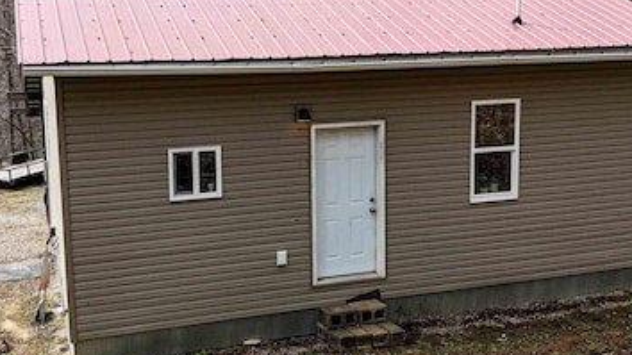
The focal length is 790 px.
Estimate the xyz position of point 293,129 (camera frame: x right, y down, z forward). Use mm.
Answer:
(-223, -482, 7791)

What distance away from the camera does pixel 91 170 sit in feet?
23.4

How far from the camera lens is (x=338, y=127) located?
26.2 ft

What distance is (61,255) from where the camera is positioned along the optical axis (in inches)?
326

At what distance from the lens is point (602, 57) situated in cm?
838

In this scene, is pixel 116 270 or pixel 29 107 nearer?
pixel 116 270

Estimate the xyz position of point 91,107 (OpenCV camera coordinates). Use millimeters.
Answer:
(-2026, -630, 7041)

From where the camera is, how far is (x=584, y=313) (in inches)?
344

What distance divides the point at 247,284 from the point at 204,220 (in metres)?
0.80

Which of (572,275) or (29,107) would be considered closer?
(572,275)

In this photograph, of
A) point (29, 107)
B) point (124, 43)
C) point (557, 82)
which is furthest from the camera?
point (29, 107)

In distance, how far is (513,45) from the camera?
323 inches

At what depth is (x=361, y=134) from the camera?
26.7 ft

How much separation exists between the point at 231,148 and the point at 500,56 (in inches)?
114

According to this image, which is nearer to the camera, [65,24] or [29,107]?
[65,24]

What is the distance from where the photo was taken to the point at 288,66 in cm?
730

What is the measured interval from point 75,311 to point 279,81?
2877 millimetres

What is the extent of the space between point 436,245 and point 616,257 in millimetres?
2365

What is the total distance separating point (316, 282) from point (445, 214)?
1.58m

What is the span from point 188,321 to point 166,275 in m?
0.52

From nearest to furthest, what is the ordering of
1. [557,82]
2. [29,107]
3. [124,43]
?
[124,43] < [557,82] < [29,107]

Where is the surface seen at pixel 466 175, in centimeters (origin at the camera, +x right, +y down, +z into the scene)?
(162, -2, 851)

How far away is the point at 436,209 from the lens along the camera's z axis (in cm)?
847
